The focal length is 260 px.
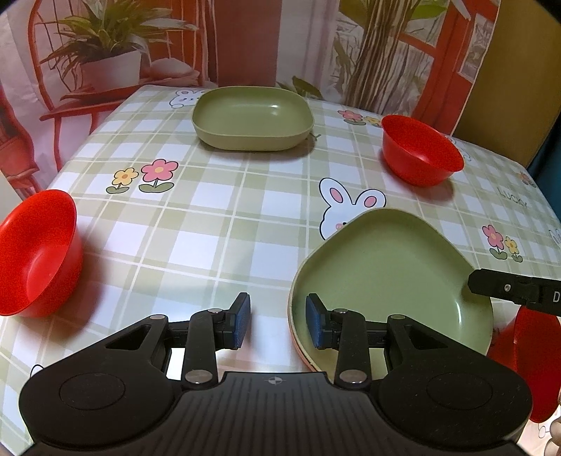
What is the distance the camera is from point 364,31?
1.056ft

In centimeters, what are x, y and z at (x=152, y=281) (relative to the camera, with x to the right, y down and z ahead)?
(-9.3, 3.4, 18.3)

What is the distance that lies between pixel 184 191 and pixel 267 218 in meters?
0.085

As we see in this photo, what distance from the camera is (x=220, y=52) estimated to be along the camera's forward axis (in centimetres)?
38.1

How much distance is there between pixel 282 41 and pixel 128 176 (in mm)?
341

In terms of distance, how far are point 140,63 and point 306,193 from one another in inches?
16.91

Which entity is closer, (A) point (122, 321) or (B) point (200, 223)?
(A) point (122, 321)

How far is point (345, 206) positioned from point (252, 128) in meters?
0.159

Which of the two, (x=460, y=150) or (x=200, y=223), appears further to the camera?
(x=460, y=150)

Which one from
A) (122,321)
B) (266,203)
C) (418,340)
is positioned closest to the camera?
(418,340)

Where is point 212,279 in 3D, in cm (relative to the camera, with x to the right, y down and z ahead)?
(-4.7, 3.2, 19.0)

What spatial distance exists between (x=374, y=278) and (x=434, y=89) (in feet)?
1.460

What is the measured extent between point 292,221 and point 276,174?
0.206 ft

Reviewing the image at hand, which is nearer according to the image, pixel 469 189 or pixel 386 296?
pixel 386 296

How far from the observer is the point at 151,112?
0.336 meters

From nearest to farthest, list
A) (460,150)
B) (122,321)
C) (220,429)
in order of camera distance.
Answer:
1. (220,429)
2. (122,321)
3. (460,150)

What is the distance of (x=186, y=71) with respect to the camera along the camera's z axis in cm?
41.1

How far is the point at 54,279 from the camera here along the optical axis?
0.120 metres

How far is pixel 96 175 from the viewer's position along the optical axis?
246mm

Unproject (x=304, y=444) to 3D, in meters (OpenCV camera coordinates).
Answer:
(0.005, 0.038, 0.037)

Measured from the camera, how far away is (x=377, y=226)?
182 mm

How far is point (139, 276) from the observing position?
0.602ft

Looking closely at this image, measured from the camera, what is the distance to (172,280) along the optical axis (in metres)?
0.185
